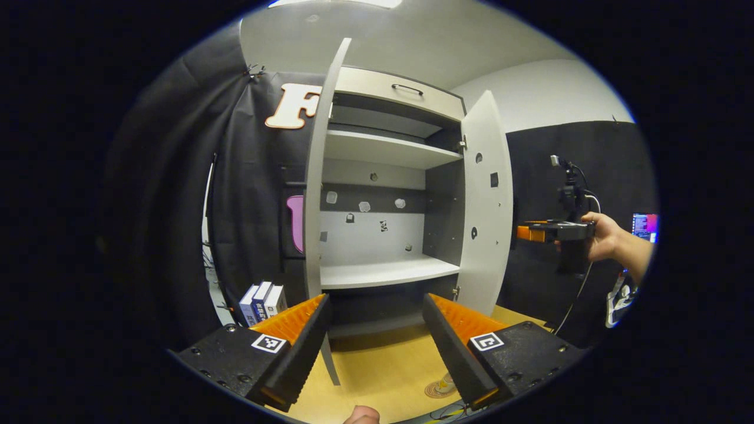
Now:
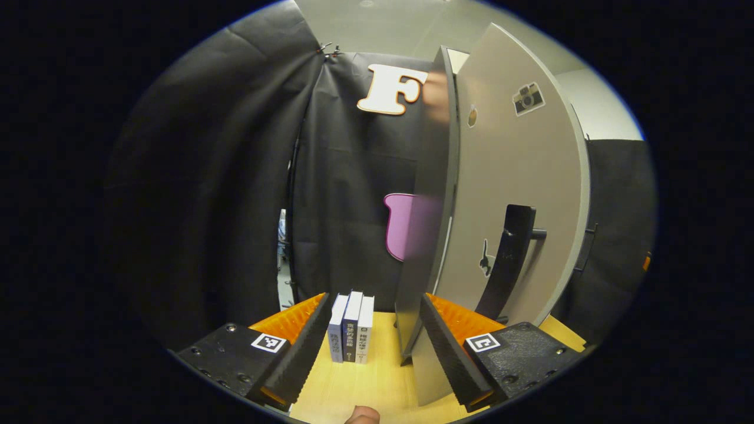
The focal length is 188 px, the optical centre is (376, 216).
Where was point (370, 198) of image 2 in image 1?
[273, 203]
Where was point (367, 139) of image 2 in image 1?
[272, 151]
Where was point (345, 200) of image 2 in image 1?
[254, 205]
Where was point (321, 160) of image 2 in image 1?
[235, 172]
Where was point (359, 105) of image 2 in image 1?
[267, 122]
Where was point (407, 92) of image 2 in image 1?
[308, 107]
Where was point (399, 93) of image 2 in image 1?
[302, 109]
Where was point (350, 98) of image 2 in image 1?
[262, 116]
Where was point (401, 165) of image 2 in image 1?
[298, 171]
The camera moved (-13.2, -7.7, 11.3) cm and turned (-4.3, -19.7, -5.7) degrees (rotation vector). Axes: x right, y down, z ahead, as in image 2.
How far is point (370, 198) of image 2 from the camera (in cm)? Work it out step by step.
In image 1: (273, 203)
Lens distortion: too large to triangulate
Depth by eye ≈ 66.8 cm
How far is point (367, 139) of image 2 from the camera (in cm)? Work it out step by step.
In image 1: (272, 151)
Lens distortion: too large to triangulate
Depth by eye ≈ 62.4 cm
